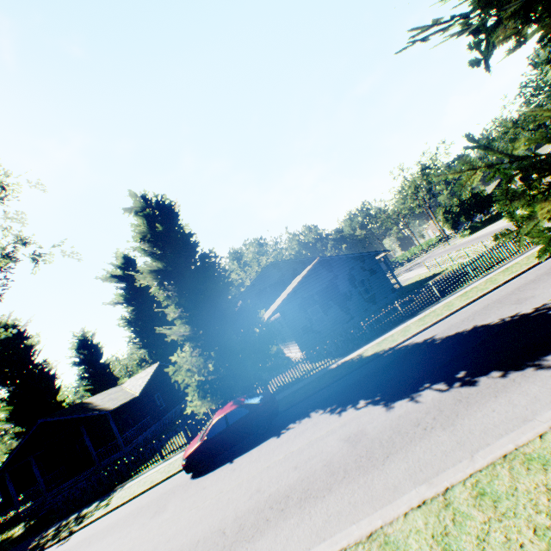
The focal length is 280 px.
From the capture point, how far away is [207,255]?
57.4 ft

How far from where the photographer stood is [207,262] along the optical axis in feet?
58.4

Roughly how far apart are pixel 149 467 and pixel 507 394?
1928cm

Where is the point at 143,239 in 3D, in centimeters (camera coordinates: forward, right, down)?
(1777, -852, -230)

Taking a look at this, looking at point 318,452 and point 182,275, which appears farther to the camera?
point 182,275

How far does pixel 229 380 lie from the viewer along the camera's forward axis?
53.6 ft

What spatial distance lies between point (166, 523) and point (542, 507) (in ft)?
34.6

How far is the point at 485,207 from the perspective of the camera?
47.7 metres

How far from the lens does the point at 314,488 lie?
6816mm

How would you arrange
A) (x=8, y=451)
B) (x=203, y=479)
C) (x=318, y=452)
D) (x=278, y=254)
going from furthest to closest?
1. (x=278, y=254)
2. (x=8, y=451)
3. (x=203, y=479)
4. (x=318, y=452)

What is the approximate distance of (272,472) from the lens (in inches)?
340

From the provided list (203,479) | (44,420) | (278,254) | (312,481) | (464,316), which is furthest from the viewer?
(278,254)

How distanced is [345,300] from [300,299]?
390 cm

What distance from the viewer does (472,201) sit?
4847cm

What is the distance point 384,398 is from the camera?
922 centimetres

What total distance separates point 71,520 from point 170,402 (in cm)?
1685

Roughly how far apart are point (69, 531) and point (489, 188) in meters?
98.6

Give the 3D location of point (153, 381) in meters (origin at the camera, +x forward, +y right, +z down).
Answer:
(31.41, -13.89, 12.12)

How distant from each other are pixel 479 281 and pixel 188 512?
59.3 feet

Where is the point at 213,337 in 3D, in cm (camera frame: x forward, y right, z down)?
(1688, -377, 382)

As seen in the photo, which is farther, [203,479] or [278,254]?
[278,254]

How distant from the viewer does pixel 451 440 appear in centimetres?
588
